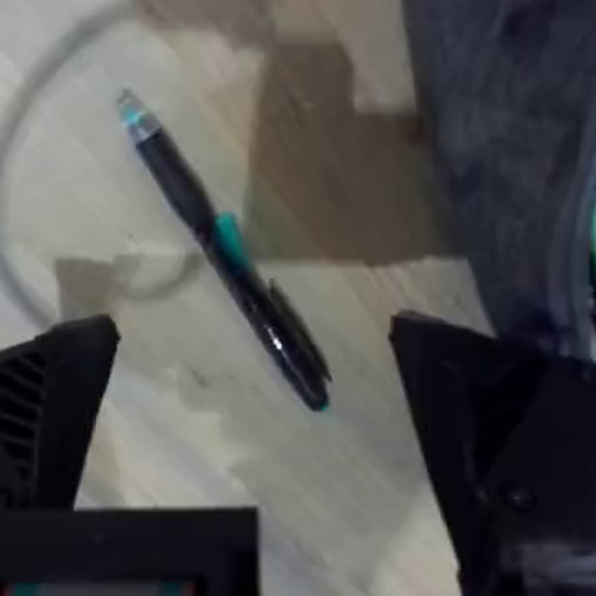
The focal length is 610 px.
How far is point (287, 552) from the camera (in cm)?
30.0
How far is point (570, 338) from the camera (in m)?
0.17
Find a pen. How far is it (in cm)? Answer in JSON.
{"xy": [277, 323], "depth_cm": 23.8}
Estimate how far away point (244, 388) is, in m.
0.26
